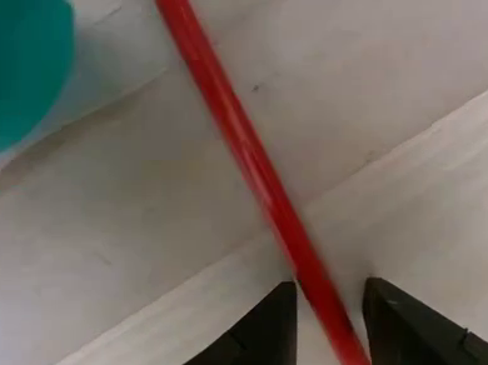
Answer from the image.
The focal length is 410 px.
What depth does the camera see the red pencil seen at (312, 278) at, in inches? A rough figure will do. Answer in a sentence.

The depth is 4 in.

